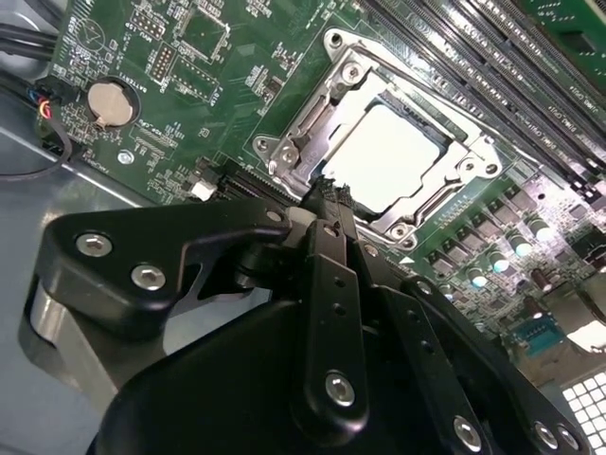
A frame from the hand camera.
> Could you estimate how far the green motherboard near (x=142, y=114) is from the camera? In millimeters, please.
Maybe 174 millimeters.
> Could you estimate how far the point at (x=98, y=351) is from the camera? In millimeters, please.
Maybe 65 millimeters.
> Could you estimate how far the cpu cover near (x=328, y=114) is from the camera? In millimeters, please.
Maybe 162 millimeters.
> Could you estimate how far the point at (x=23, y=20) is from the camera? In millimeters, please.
Maybe 169 millimeters.
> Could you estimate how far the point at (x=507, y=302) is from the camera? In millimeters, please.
Maybe 224 millimeters.
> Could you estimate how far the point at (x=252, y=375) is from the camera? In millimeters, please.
Maybe 66 millimeters.
